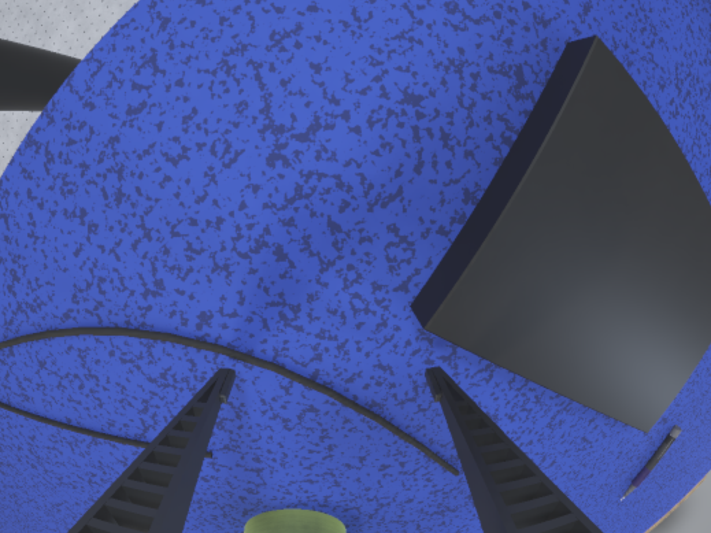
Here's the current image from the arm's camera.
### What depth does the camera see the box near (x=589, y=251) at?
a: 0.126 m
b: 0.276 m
a: 0.126 m

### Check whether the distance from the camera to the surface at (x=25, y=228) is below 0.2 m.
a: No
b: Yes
b: Yes

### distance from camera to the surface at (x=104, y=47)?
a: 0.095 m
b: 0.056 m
a: 0.095 m

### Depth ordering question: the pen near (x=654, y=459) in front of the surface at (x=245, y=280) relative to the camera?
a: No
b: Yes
a: No

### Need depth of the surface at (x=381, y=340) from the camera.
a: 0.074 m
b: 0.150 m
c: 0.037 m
b: 0.150 m

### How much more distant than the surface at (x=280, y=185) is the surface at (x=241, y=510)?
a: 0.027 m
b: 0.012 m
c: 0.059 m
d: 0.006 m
c: 0.059 m

